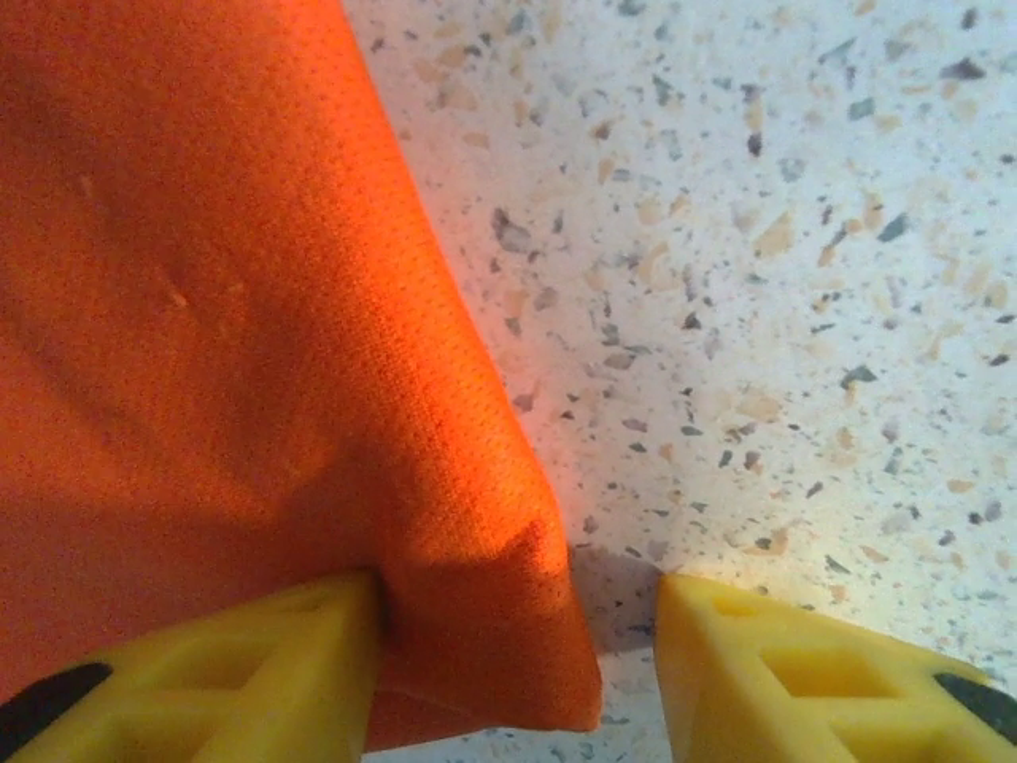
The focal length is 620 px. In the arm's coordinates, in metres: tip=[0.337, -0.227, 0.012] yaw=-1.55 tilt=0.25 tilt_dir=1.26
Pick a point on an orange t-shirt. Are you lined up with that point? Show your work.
Orange t-shirt: at (239, 320)
Spot straight below the gripper: (516, 607)
Error right in the picture: about -0.032 m
Error up in the picture: about 0.046 m
Picture right, in the arm's axes = (cos(yaw), sin(yaw)) = (cos(-1.55), sin(-1.55)) = (0.021, -1.000)
Picture up, in the arm's axes = (-sin(yaw), cos(yaw)) = (1.000, 0.021)
Move = error right * picture right + error up * picture up = -0.032 * (0.021, -1.000) + 0.046 * (1.000, 0.021) = (0.045, 0.033) m
Goal = tip + move = (0.337, -0.227) + (0.045, 0.033) = (0.382, -0.194) m
Distance to move = sqrt(0.045^2 + 0.033^2) = 0.056 m
Lined up (within 0.02 m)? 0.056 >= 0.02, so no
